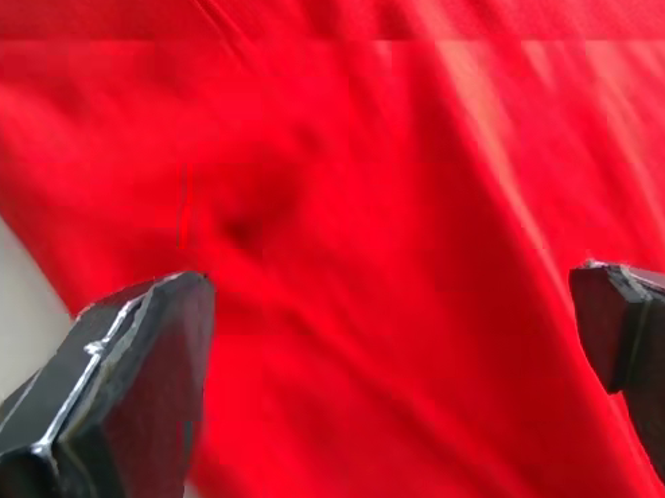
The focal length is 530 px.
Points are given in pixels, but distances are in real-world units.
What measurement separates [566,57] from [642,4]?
58 millimetres

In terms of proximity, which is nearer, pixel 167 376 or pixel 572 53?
pixel 167 376

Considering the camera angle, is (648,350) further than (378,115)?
No

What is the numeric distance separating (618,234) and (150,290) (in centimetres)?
15.1

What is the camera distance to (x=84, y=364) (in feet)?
0.21

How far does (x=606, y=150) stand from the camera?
0.18 metres

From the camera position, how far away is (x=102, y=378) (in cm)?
6.3

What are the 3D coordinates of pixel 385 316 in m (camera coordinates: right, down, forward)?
(0.015, 0.018, 0.145)

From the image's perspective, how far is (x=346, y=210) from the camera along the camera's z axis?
153 millimetres

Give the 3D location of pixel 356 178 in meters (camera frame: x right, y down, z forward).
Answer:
(0.007, -0.021, 0.156)

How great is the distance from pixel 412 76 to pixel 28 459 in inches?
5.79

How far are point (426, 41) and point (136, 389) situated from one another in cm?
14.7

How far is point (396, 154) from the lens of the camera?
0.16 m

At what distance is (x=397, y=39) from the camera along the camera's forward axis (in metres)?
0.17

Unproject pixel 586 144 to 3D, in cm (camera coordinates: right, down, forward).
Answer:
(9.0, -3.7, 18.1)

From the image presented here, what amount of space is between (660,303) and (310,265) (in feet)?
0.30

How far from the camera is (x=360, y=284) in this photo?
0.15 metres

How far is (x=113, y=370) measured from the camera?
0.211 feet

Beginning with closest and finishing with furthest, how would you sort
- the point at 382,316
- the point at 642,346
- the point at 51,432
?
the point at 51,432, the point at 642,346, the point at 382,316

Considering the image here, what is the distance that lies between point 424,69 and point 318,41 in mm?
35

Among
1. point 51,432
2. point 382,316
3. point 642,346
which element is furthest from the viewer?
point 382,316

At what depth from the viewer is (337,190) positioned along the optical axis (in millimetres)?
154
